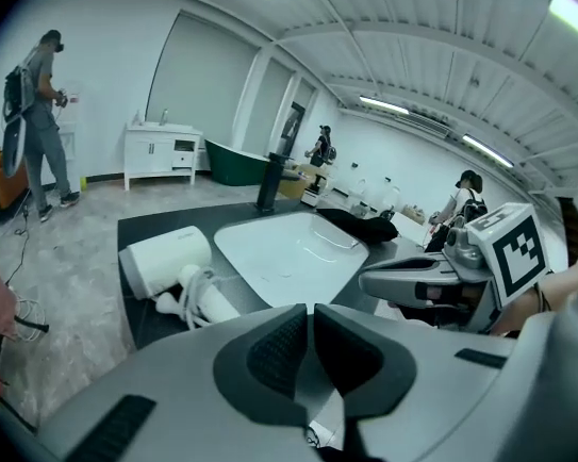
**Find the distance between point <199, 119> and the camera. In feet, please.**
7.5

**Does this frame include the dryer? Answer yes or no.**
Yes.

